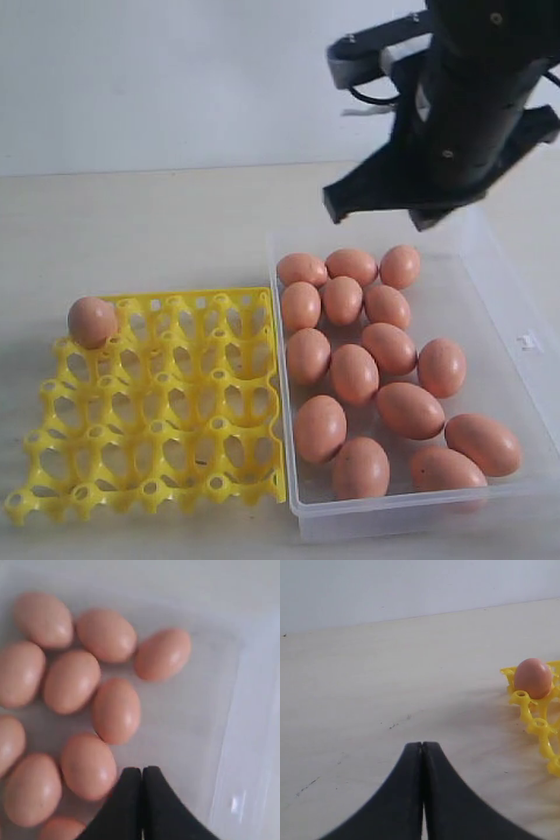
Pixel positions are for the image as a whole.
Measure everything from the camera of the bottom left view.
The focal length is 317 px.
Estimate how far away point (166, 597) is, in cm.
32.2
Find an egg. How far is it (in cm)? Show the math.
Pixel: (88, 766)
Endpoints: (69, 787), (107, 746)
Size in the image = sqrt((107 - 69)^2 + (787 - 746)^2) = 56 px
Physical size ≈ 4.3 cm
Distance = focal length * physical size / size in the image = 317 * 4.3 / 56 = 24.3 cm
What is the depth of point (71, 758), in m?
0.240
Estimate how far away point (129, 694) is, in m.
0.253
